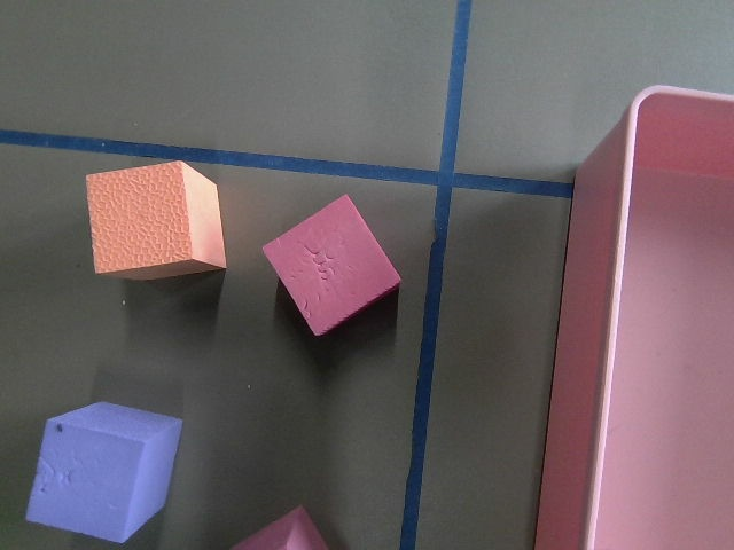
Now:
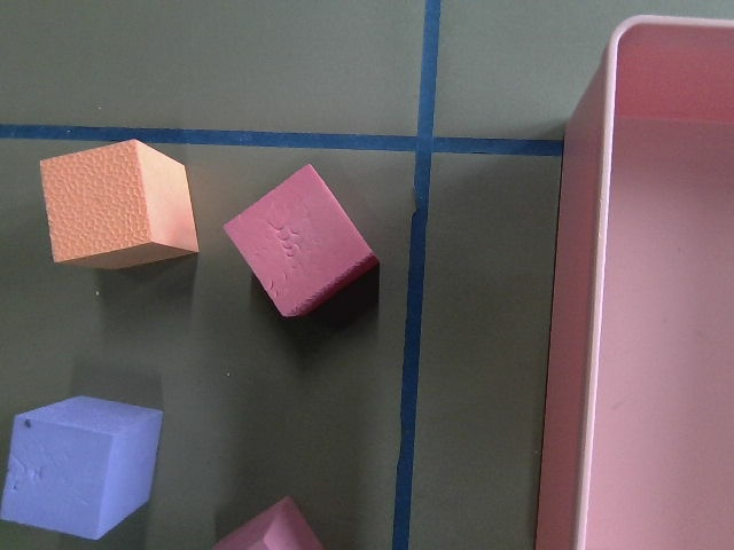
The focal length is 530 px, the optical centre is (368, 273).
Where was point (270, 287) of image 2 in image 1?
[304, 307]
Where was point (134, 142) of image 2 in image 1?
[180, 163]
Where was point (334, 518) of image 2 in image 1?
[344, 528]
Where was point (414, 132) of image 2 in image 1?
[437, 167]
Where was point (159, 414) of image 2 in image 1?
[180, 422]
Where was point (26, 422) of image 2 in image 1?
[58, 426]
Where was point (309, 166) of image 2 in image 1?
[345, 197]
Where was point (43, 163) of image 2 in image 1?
[88, 177]
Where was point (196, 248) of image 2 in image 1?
[224, 264]
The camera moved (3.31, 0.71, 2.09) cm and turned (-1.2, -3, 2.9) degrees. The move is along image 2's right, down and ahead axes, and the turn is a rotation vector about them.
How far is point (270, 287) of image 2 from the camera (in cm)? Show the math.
In image 1: (304, 307)
Lens distortion: small
Without the rotation = (304, 307) rotated by (1.2, 3, -2.9) degrees = (334, 298)
Parallax in x = 334 - 270 = 64 px
Pixels from centre = 334 - 368 = -34 px
Depth = (focal length * move right - pixels from centre * move ahead) / parallax = (530 * 3.31 - (-34) * 2.09) / 64 = (1754.3 - (-71.06)) / 64 = 1825.36 / 64 = 28.5 cm
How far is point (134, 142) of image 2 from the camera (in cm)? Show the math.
In image 1: (180, 163)
Lens distortion: small
Without the rotation = (180, 163) rotated by (1.2, 3, -2.9) degrees = (204, 162)
Parallax in x = 204 - 134 = 70 px
Pixels from centre = 204 - 368 = -164 px
Depth = (focal length * move right - pixels from centre * move ahead) / parallax = (530 * 3.31 - (-164) * 2.09) / 70 = (1754.3 - (-342.76)) / 70 = 2097.06 / 70 = 30.0 cm
